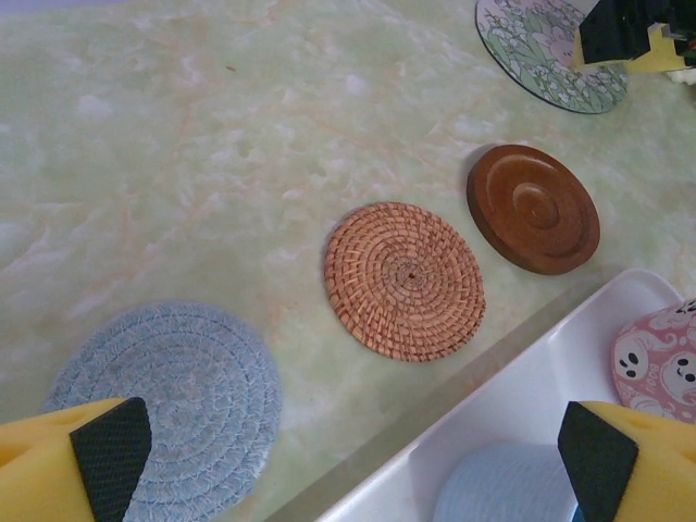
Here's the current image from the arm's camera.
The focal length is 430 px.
camera to the wooden coaster located at column 533, row 208 longer than camera to the rattan coaster located at column 405, row 280? Yes or no? -> yes
Need the closer of pixel column 430, row 74 and the tray located at column 522, row 402 to the camera. Tell me briefly. -> The tray located at column 522, row 402 is nearer.
distance from camera to the blue woven coaster located at column 163, row 402? Tell me briefly. -> It's roughly 200 mm from the lens.
Please determine how far apart the rattan coaster located at column 405, row 280 and pixel column 223, row 219 are. Tell me briefly. -> Somewhere around 117 mm.
